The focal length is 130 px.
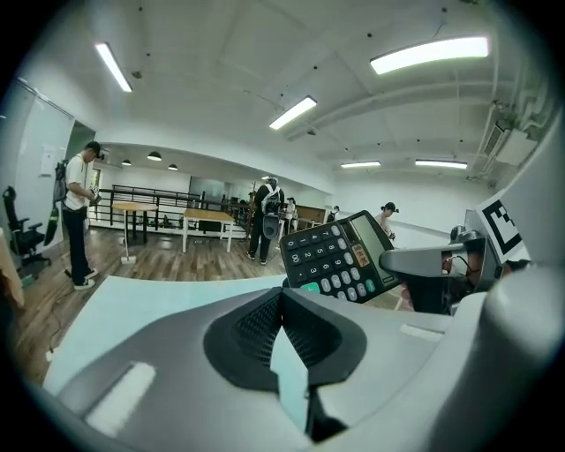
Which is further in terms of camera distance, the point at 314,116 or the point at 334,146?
the point at 334,146

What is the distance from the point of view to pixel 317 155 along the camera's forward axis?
4752mm

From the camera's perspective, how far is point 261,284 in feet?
2.365

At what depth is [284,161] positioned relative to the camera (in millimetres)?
4191

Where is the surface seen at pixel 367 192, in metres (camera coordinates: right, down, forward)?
(3.323, -1.208, 4.608)

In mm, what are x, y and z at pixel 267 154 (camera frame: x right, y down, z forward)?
(-471, -2125, 3818)

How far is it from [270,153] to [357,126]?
256.9cm

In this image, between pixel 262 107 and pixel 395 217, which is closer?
pixel 262 107

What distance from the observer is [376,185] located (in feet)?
14.192

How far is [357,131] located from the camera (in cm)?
275.7

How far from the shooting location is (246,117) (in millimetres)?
3123

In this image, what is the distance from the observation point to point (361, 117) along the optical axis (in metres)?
2.267

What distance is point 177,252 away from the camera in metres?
2.125

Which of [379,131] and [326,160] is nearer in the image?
[379,131]

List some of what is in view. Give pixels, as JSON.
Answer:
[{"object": "calculator", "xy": [340, 257]}]

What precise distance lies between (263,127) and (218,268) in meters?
3.939

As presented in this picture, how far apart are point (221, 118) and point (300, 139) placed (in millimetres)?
2452

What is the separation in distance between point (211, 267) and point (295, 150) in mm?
4278
